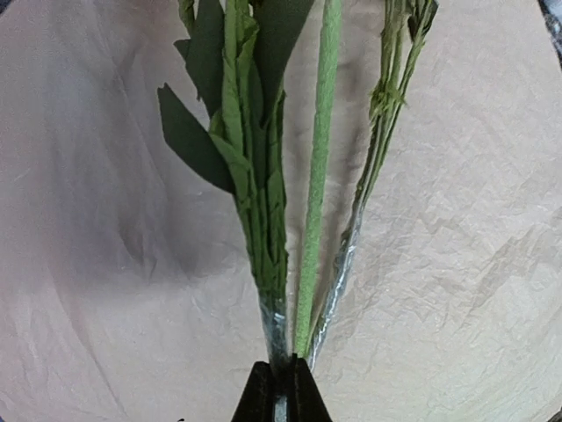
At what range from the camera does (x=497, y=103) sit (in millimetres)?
131

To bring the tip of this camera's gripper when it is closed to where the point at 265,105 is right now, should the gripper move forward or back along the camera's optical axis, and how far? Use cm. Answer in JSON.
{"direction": "back", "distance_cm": 1.7}

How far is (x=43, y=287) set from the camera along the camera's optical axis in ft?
0.420

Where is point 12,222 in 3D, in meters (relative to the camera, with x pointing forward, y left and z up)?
(0.120, 0.141, -0.006)

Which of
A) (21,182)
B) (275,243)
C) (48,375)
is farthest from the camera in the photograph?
(48,375)

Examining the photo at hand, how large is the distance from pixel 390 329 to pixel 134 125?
16.5 centimetres

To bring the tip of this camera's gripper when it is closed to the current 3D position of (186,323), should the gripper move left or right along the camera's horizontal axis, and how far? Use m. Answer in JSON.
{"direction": "left", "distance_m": 0.046}

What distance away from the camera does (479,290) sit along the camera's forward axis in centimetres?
14.6

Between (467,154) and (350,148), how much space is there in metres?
0.068

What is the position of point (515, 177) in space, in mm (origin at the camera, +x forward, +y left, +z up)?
(138, -143, 21)

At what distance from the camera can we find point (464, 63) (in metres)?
0.127

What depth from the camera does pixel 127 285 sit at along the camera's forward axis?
13.2 centimetres

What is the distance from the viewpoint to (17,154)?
0.114 meters

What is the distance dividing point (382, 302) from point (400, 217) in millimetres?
46

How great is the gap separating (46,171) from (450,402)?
0.289 metres

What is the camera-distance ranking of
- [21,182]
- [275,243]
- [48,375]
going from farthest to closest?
[48,375] > [21,182] > [275,243]

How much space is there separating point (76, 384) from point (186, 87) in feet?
0.621

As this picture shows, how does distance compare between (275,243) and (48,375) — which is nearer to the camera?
(275,243)

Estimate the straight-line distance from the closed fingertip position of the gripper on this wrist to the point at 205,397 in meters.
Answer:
0.096

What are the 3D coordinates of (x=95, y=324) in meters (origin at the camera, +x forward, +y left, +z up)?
(0.135, 0.096, -0.060)

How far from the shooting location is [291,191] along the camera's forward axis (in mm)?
133

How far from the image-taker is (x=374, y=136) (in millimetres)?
132

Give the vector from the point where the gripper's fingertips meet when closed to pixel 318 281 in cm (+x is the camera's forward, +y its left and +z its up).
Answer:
(5.0, -1.9, 2.0)

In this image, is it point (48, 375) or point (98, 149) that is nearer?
point (98, 149)

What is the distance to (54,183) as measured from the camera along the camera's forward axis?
0.117 meters

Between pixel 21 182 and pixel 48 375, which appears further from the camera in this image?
pixel 48 375
